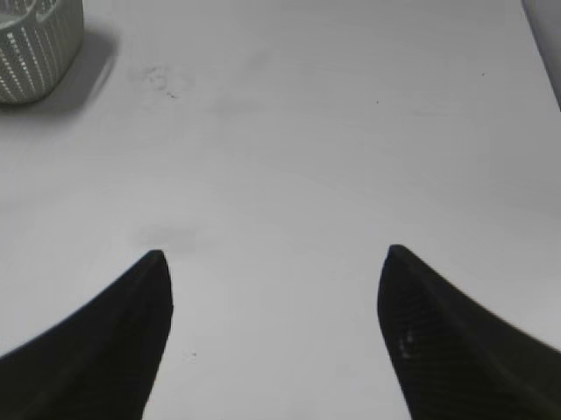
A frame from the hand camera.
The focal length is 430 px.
Prompt: what's the forward distance to the basket seen at (35,45) from the fingertips along the tool axis
I need it in cm. Number only.
Response: 28.1

Prompt: In the picture from the camera on the wrist, what's the up/down difference between the basket seen at (35,45) and the gripper's direction line? I need it in cm. Number only. Use signs: + is down.
Response: -3.8

Prompt: Could you work out how far sideways the hand needs to shift to line up with the basket seen at (35,45)? I need it in cm. Number only. Count right as positive.
Response: -19.4

